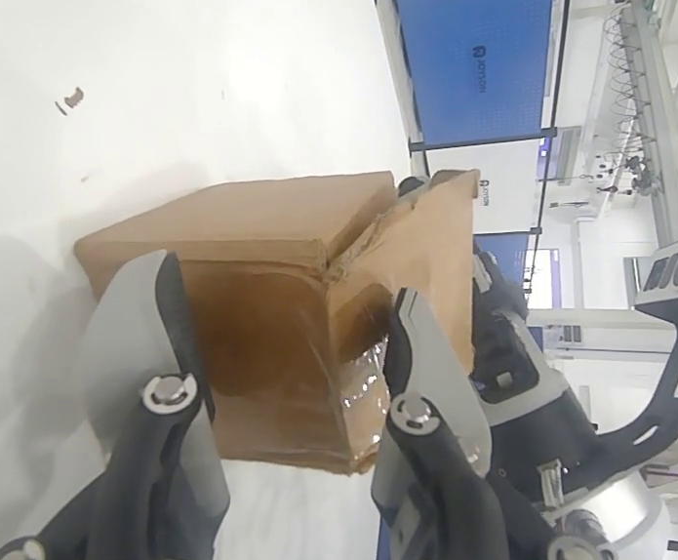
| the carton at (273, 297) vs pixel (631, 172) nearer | The carton at (273, 297). |
